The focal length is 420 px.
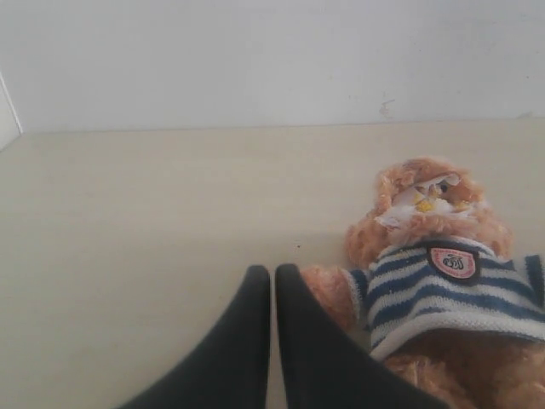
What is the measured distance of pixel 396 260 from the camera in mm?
294

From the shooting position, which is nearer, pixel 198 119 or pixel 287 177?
pixel 287 177

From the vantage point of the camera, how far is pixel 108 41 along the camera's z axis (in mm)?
618

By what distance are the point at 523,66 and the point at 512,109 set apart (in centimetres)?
6.8

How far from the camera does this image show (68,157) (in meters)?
0.631

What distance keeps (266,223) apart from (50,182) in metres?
0.310

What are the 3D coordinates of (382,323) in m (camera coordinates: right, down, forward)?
(0.070, 0.086, 0.263)

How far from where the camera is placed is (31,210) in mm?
510

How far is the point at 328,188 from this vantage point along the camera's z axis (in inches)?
20.41

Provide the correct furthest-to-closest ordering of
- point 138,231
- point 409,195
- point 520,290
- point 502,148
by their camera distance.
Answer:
point 502,148, point 138,231, point 409,195, point 520,290

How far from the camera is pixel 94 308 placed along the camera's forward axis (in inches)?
14.58

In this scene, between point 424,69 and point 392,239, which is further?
point 424,69

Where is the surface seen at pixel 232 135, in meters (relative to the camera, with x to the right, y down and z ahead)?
(-0.060, -0.079, 0.667)

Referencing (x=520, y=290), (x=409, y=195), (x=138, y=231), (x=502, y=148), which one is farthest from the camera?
(x=502, y=148)

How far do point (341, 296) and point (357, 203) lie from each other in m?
0.212

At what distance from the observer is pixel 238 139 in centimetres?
65.4

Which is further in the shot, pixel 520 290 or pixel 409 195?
pixel 409 195

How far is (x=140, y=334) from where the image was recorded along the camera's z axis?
13.56 inches

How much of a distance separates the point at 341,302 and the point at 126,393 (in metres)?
0.165

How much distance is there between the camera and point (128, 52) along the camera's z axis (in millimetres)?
626

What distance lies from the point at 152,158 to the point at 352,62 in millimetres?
329

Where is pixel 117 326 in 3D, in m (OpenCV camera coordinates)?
(-0.128, 0.118, 0.352)

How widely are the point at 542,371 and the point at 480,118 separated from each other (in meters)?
0.516
